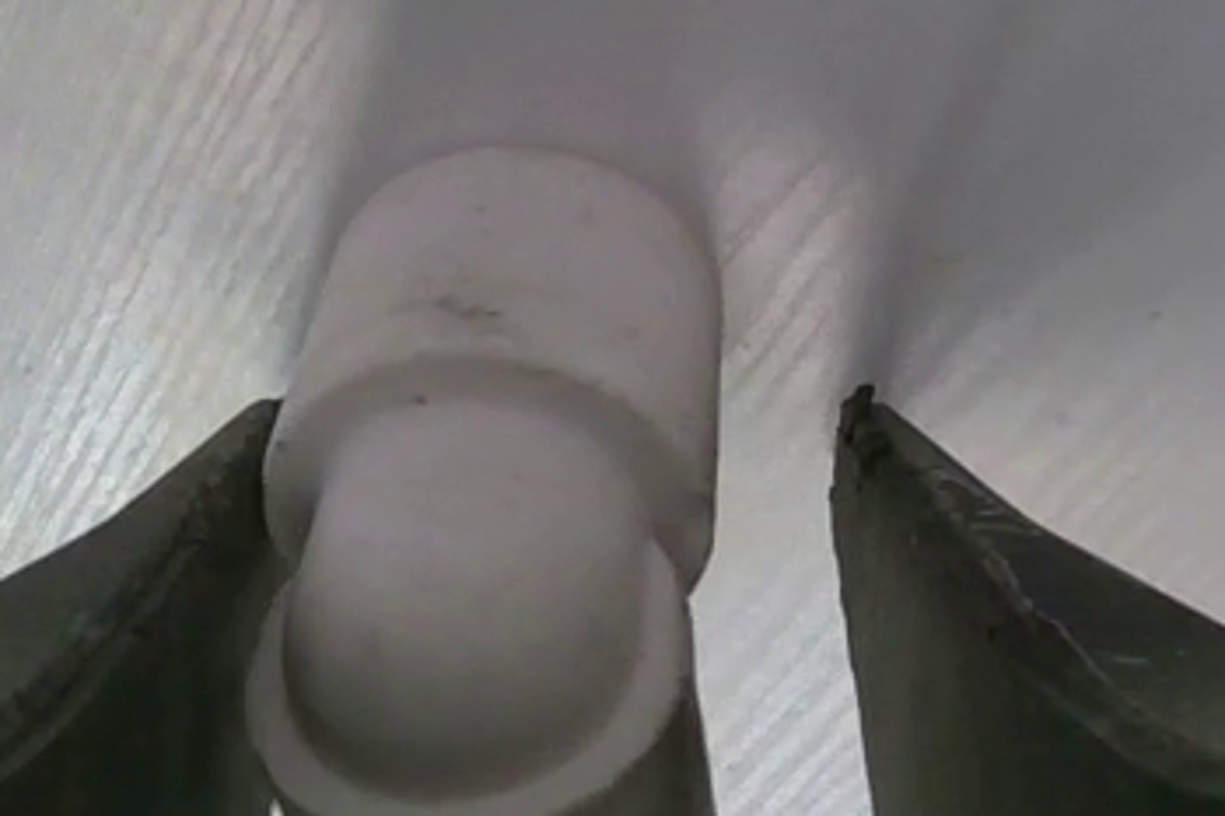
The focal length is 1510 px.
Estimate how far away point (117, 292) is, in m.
0.146
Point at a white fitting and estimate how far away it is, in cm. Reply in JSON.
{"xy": [491, 436], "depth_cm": 10.5}
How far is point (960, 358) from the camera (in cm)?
14.2
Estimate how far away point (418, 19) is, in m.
0.126
